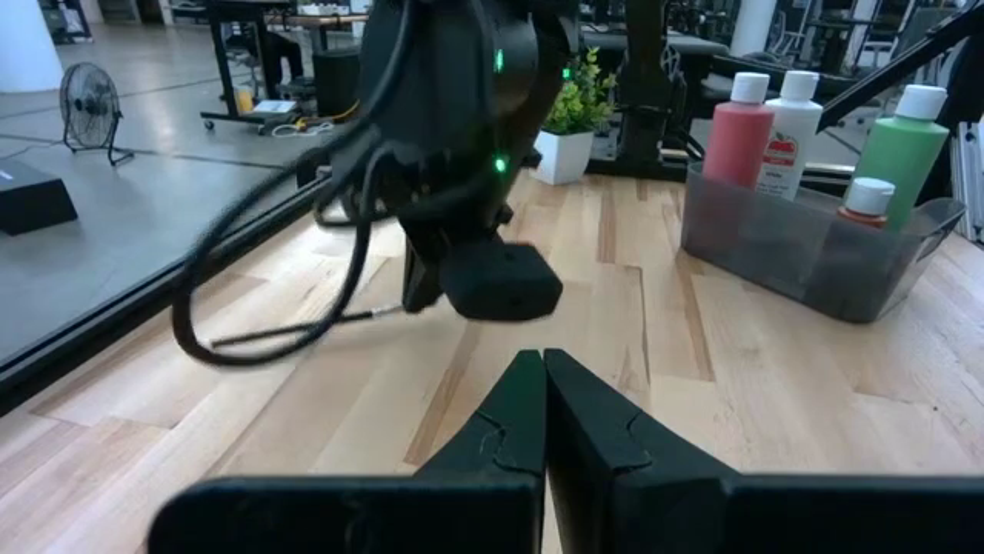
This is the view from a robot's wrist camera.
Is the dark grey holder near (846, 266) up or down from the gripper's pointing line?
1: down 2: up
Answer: 1
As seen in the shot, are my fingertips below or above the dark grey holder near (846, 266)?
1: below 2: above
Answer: 1
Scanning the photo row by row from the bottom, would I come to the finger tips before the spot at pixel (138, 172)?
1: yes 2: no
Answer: 1
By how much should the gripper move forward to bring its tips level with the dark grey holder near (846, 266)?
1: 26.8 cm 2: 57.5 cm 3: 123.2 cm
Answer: 1
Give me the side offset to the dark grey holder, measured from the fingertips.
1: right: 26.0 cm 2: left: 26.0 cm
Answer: 1
